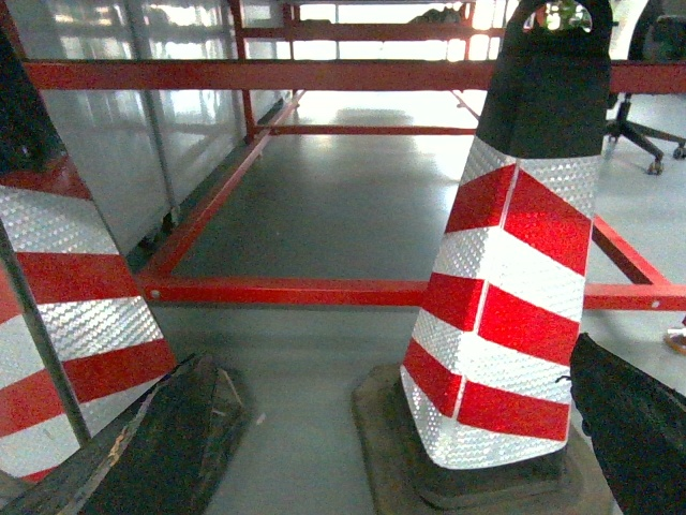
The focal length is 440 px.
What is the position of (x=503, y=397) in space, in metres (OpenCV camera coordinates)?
(0.190, 0.165, 0.548)

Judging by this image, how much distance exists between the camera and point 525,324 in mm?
508

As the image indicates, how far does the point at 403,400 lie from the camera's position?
2.398 ft

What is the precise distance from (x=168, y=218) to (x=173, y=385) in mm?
1380

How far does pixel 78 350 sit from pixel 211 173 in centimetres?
133.2

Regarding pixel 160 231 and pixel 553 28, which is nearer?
pixel 553 28

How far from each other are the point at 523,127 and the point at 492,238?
4.56 inches

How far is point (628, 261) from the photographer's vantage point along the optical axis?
3.228 feet

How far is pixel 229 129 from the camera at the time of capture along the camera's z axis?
1845mm

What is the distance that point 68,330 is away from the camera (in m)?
0.479

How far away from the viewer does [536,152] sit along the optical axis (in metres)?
0.428

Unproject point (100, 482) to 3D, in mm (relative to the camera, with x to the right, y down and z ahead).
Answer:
(-37, 31, 63)

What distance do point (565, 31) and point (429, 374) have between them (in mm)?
436

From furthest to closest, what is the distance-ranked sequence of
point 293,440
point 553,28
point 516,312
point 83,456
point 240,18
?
point 240,18, point 293,440, point 516,312, point 553,28, point 83,456

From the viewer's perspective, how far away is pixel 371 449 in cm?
69.9

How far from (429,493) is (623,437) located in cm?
61.1

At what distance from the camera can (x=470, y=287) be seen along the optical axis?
1.643ft

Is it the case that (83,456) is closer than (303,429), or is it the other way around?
(83,456)

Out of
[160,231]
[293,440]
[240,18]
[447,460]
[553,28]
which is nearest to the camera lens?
[553,28]

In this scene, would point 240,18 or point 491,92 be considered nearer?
point 491,92

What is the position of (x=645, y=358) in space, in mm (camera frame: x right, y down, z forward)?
(620, 193, 912)

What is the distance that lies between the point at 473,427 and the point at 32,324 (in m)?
0.523

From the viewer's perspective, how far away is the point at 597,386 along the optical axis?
0.091 metres
